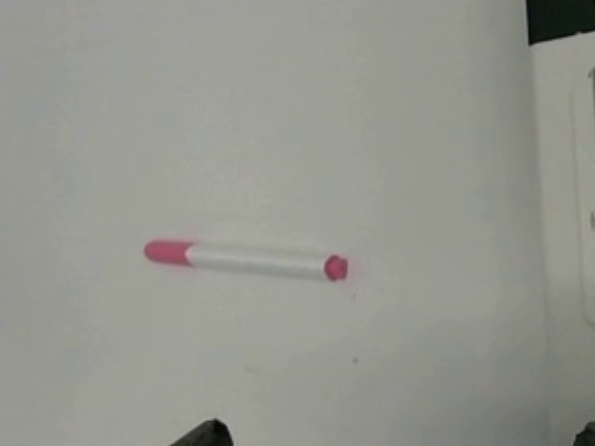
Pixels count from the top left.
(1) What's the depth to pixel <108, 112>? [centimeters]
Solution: Approx. 48.1 cm.
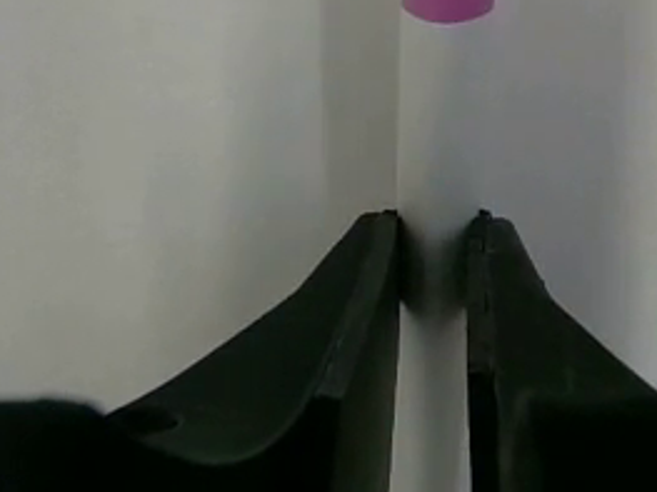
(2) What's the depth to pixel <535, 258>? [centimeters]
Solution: Approx. 17.4 cm.
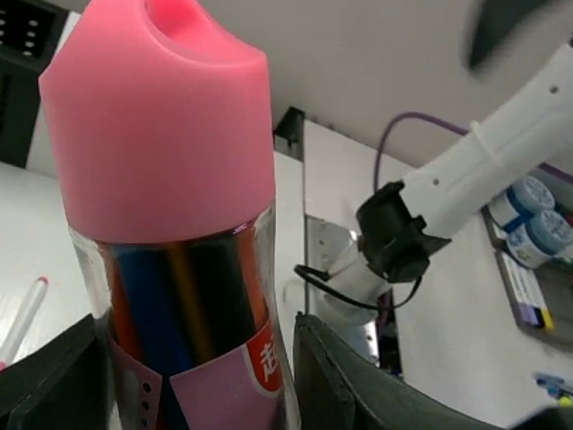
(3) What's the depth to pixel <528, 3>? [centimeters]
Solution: Approx. 11.7 cm.
